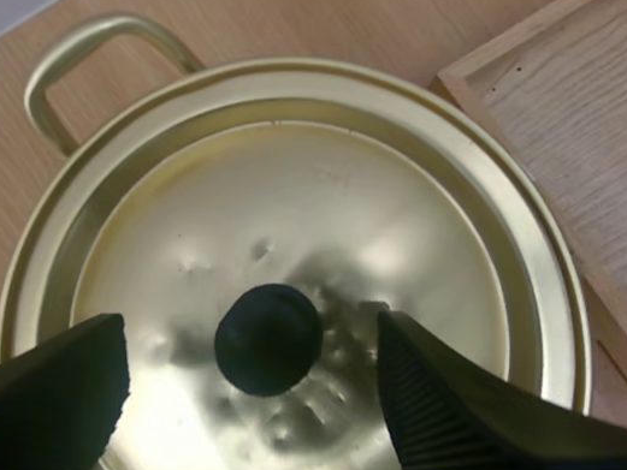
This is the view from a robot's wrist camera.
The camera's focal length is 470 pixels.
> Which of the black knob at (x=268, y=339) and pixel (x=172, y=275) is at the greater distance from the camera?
It's pixel (x=172, y=275).
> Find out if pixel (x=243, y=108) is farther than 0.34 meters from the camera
No.
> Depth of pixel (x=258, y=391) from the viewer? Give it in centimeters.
About 11.0 centimeters from the camera.
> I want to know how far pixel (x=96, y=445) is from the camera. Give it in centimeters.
10.4 centimeters.
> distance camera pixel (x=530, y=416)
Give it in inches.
About 2.6 inches from the camera.
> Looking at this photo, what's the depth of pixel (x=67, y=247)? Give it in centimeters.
It's roughly 14.4 centimeters from the lens.
